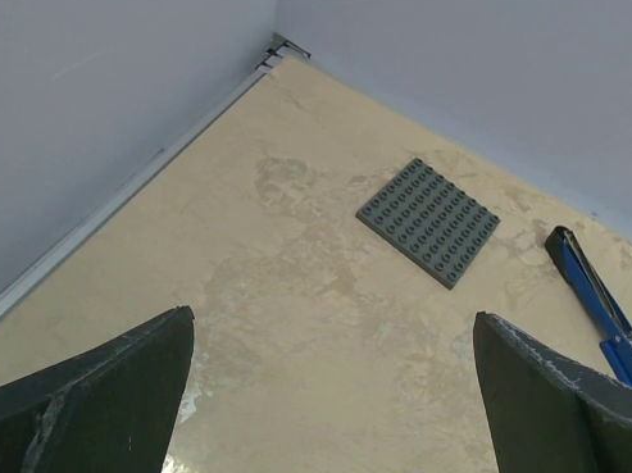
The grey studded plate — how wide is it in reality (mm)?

125 mm.

